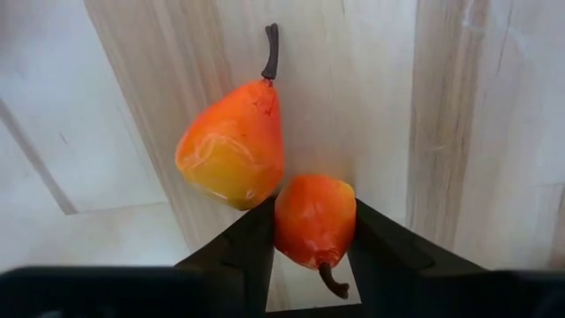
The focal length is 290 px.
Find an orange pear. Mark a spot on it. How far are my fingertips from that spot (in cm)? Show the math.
Where the fingertips would meet: at (310, 209), depth ≈ 10.9 cm
Orange pear: at (315, 219), depth ≈ 8.2 cm
Forward = object depth - fingertip depth = 8.2 - 10.9 = -2.7 cm
Right of the fingertips ≈ -0.1 cm
Down from the fingertips ≈ -0.2 cm
Straight-line distance = √(forward² + right² + down²) = √((-2.7)² + (-0.1)² + (-0.2)²) = 2.7 cm
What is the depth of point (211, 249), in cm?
6.6
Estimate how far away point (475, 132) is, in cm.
9.4
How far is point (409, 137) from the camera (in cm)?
9.5
